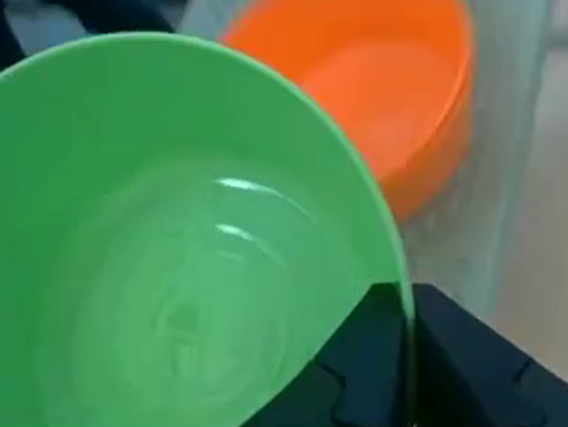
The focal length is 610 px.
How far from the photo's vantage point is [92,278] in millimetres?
153

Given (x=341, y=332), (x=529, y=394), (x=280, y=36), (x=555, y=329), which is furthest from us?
(x=555, y=329)

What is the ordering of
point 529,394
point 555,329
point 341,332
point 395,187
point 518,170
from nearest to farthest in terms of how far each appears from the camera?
1. point 529,394
2. point 341,332
3. point 395,187
4. point 518,170
5. point 555,329

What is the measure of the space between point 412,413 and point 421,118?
0.162 m

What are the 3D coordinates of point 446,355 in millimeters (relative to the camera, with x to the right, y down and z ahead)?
(21, 18, 76)

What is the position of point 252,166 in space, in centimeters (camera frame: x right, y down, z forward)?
(-0.7, -1.1, 13.9)

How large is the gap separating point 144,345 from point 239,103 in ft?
0.205

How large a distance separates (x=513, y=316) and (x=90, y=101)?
285 mm

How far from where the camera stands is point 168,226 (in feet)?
0.488

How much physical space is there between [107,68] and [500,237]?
0.160 m

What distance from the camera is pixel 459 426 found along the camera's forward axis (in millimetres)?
71

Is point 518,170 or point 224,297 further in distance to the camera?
point 518,170

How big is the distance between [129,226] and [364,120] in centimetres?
13.2

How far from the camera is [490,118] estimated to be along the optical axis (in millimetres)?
247

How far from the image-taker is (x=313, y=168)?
0.125m

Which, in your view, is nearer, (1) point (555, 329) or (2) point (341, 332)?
(2) point (341, 332)

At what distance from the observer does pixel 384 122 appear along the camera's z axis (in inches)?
9.74

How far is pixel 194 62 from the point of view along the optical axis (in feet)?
0.394

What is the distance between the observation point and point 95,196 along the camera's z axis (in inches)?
5.87

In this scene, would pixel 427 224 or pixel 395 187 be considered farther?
pixel 427 224

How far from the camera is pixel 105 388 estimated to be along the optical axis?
0.486 feet

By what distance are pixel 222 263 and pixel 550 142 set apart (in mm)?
299

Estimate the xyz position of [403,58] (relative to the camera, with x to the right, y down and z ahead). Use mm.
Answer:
(51, -66, 252)
